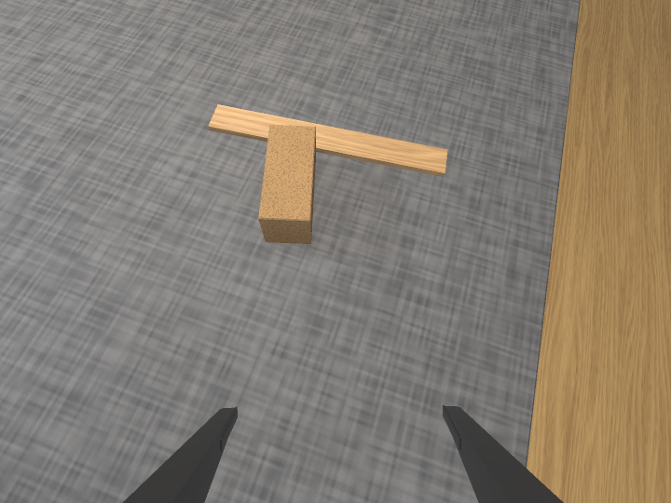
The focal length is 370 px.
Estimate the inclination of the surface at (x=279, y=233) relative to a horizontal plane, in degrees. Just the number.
90

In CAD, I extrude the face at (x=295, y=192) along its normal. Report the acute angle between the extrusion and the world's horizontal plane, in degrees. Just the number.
90

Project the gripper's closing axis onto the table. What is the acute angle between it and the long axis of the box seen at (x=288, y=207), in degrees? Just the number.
88

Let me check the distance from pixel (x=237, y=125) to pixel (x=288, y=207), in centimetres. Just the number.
12.8

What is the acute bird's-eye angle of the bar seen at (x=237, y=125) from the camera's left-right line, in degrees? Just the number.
12

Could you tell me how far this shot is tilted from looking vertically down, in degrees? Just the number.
24

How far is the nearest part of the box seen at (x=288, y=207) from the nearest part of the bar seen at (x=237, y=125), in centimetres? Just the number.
0.7

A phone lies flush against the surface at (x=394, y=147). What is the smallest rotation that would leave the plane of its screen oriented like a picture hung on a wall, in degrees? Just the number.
90

